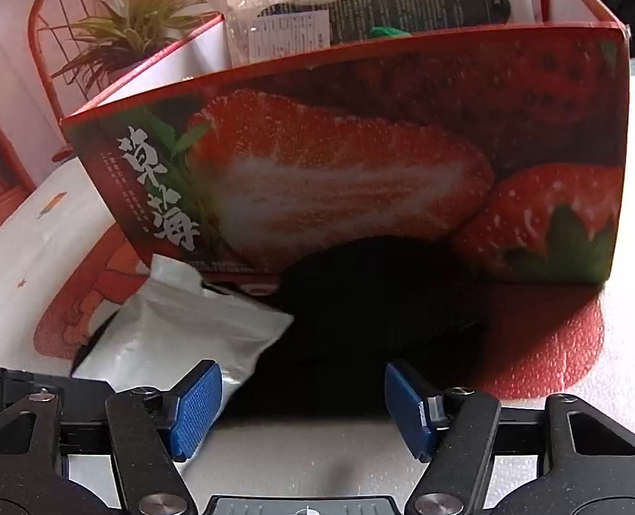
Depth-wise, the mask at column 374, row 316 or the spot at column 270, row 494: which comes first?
the spot at column 270, row 494
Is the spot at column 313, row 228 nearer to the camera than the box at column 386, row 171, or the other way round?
the box at column 386, row 171
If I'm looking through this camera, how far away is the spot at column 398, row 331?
0.218 m
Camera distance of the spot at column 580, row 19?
0.189 m
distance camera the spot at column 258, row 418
0.212 m
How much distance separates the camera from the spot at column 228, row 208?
0.259 m
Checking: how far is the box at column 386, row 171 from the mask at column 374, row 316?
0.070 m
